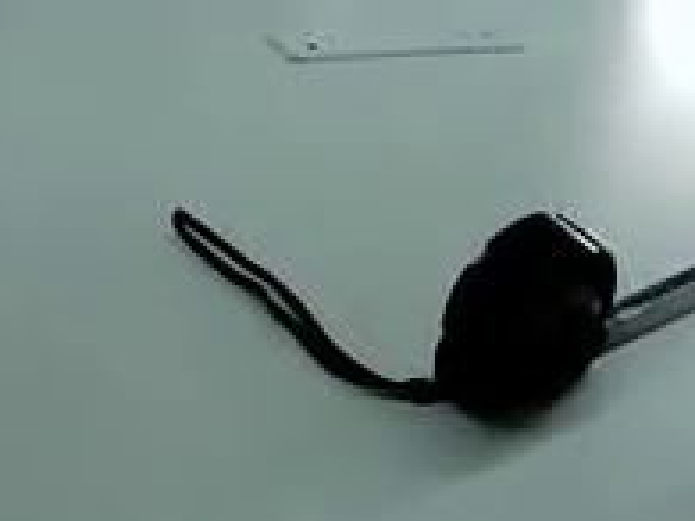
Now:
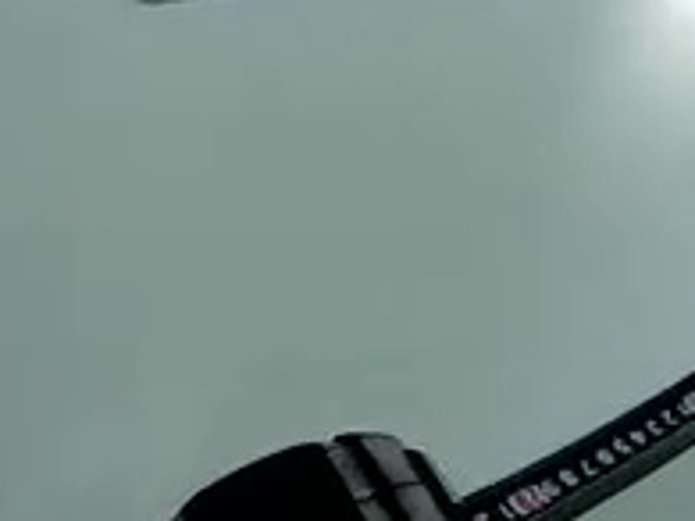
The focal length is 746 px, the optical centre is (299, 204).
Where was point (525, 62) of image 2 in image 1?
[577, 107]
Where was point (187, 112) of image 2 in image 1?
[368, 132]
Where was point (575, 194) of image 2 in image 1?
[630, 181]
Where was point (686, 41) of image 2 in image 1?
[686, 93]
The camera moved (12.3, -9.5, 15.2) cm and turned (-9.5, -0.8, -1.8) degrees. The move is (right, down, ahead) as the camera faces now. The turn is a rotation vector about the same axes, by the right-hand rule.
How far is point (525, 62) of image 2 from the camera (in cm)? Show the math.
Same point in image 1: (577, 107)
Lens distortion: too large to triangulate
Depth ≈ 49.2 cm
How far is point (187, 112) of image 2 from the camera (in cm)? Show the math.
Same point in image 1: (368, 132)
Lens distortion: small
Without the rotation = (368, 132) rotated by (9.5, 0.8, 1.8) degrees = (385, 6)
Disparity in x = 385 − 187 = 198 px
Pixels from centre = 385 − 299 = 86 px
Depth = (focal length × move right − pixels from centre × move ahead) / disparity = (746 × 12.3 − 86 × 15.2) / 198 = (9175.8 − 1307.2) / 198 = 7868.6 / 198 = 39.7 cm
